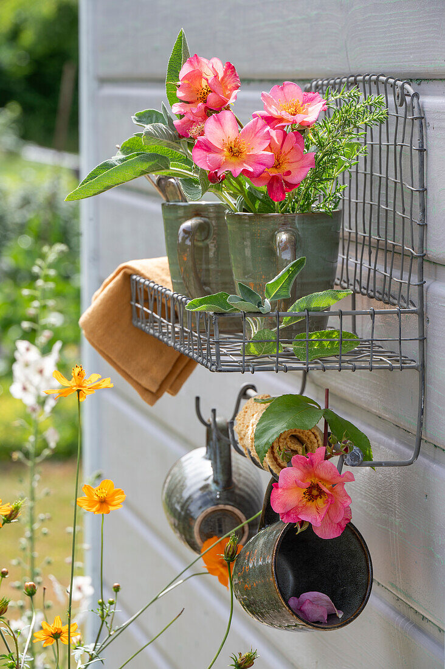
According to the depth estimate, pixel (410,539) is 864mm from the camera.
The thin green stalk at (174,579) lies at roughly 861mm from the camera.
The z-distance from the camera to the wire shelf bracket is 879mm.
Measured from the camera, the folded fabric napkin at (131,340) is 1051mm away.
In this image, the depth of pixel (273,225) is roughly 805mm.
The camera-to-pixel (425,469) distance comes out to 841mm.
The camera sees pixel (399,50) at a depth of 844mm.
